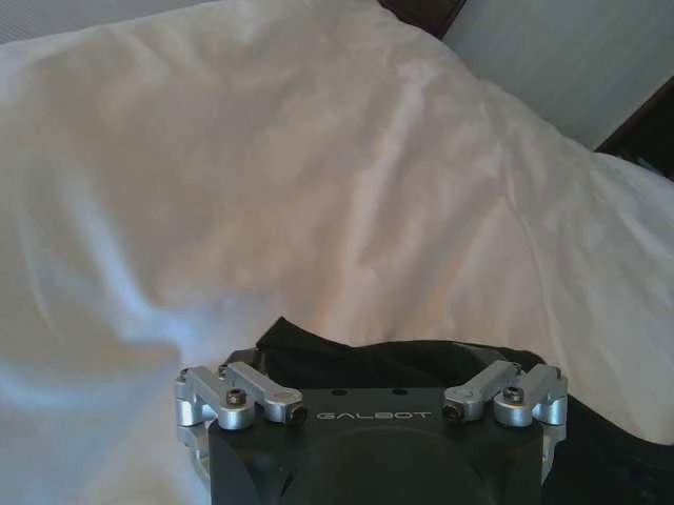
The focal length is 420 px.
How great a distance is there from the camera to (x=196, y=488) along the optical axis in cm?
16.7

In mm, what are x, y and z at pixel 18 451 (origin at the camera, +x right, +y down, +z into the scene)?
(-108, 65, 140)

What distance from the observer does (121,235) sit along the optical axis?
0.202m

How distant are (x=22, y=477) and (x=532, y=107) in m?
3.527

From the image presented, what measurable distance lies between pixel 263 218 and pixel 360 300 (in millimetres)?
89

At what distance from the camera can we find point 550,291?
1.392 ft

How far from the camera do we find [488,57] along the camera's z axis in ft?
9.777

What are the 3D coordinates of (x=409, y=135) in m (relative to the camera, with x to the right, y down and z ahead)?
(0.090, -0.159, 0.536)

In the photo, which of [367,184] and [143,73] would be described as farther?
[367,184]

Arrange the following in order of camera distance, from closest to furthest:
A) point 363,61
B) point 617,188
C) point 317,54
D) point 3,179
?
point 3,179, point 317,54, point 363,61, point 617,188

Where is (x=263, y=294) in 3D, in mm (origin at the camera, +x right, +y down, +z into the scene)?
(-44, 21, 243)

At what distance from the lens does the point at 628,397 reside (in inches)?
14.56

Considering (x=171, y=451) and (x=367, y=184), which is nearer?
(x=171, y=451)

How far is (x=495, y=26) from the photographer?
285.8 cm

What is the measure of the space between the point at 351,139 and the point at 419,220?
121 millimetres

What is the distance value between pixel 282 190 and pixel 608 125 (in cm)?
362.3

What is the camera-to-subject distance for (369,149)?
446mm

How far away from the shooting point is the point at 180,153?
27.3cm

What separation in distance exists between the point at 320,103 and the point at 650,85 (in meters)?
3.491

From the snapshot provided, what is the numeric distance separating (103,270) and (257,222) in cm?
11.4

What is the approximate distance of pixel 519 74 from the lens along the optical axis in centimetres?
301.1

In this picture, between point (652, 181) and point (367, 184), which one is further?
point (652, 181)

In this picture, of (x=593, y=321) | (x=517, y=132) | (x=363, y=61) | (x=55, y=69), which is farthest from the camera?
(x=517, y=132)
